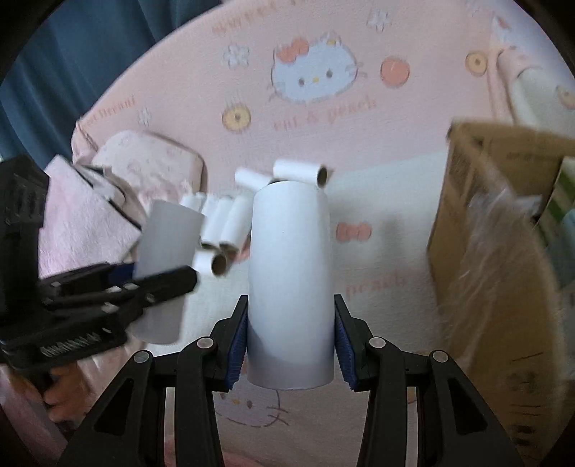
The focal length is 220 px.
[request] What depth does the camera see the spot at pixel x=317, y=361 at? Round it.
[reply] 9 centimetres
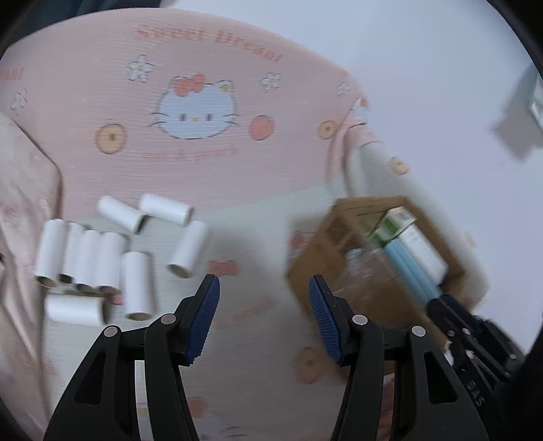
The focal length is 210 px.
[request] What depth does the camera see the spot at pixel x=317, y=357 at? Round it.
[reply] 30 centimetres
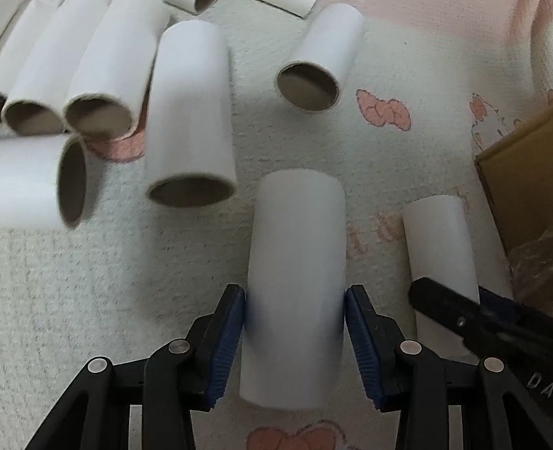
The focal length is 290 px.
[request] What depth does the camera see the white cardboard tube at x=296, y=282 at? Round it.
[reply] 10 centimetres
